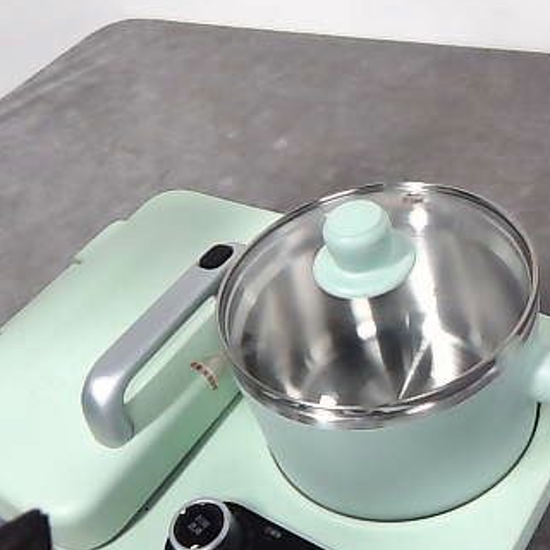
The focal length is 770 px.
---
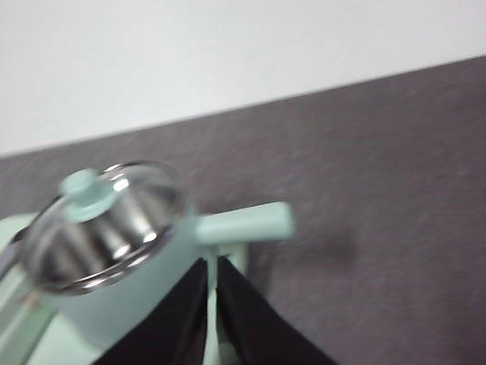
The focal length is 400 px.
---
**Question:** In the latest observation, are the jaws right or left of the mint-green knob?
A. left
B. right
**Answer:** B. right

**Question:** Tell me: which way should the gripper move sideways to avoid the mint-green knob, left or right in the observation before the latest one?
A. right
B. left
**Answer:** B. left

